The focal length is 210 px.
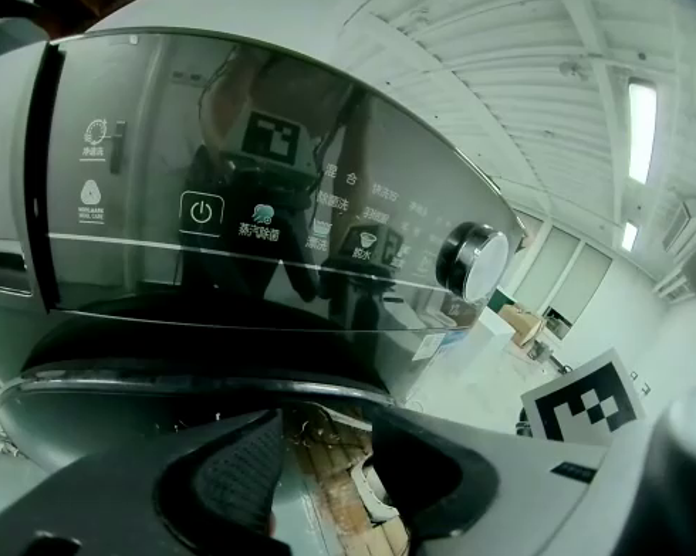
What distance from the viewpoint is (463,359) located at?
6.884 ft

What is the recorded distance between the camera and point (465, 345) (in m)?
2.116

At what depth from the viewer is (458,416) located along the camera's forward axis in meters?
1.603

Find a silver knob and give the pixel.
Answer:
[476, 263]

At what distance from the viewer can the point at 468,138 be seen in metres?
3.821

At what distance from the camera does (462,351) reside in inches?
83.88

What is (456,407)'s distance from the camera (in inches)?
66.98

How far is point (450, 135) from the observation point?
4.095m
